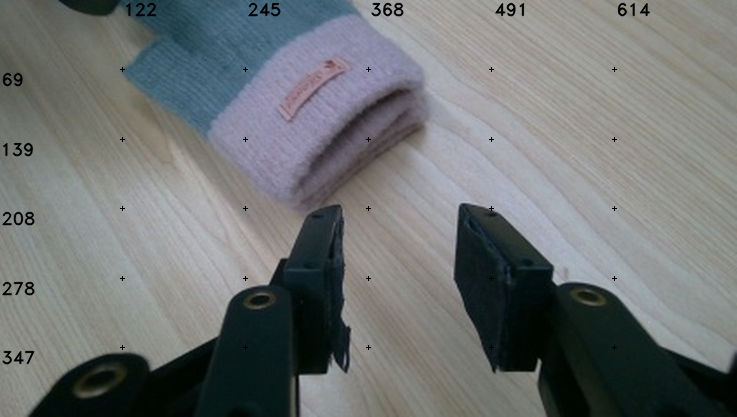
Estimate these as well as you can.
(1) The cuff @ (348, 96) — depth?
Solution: 14.1 cm.
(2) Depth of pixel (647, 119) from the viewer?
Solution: 17.4 cm.
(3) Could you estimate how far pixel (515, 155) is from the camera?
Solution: 17.2 cm.
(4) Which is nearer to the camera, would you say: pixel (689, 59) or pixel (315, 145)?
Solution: Pixel (315, 145).
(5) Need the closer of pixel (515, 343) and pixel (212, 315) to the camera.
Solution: Pixel (515, 343).
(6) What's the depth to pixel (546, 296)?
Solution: 7.0 cm.
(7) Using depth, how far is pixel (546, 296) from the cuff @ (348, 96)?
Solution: 10.0 cm.
